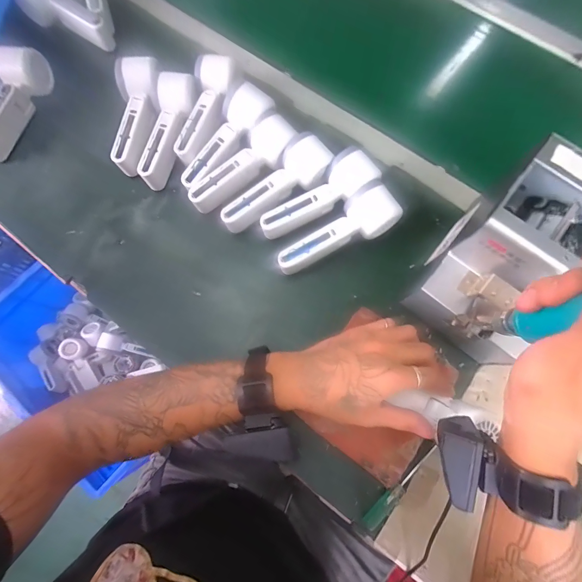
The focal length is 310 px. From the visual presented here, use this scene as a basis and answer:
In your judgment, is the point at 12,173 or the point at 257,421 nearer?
the point at 257,421

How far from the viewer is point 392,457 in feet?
1.078

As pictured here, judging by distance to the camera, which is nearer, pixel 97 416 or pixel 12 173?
pixel 97 416

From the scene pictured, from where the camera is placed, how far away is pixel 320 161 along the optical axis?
0.394 m

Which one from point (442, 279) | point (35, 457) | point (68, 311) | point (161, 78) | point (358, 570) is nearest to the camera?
point (35, 457)

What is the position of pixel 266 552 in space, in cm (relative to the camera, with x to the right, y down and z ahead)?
(-3.1, 33.2, 40.0)

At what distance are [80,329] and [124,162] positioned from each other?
622 mm

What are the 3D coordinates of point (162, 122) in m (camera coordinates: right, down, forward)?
(-0.168, -0.221, 0.413)

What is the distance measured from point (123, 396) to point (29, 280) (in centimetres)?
63.2

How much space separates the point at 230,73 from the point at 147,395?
41.2cm

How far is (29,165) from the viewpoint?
418 millimetres

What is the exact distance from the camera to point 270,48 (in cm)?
115.2

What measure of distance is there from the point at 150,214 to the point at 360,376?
344 millimetres

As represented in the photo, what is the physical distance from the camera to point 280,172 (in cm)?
40.0

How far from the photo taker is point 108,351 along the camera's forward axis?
0.818 meters

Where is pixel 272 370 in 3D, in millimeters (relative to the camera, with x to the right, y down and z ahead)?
(-18, 77, 304)

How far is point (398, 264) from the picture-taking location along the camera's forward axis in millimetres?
413

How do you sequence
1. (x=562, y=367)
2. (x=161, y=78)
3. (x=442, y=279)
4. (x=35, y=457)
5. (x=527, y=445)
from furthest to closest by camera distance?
(x=161, y=78) → (x=442, y=279) → (x=35, y=457) → (x=527, y=445) → (x=562, y=367)

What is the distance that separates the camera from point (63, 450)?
0.882 feet

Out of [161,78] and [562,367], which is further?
[161,78]

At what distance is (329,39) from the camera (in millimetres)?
1174

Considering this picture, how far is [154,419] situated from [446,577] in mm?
344

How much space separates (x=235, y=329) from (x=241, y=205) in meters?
0.161
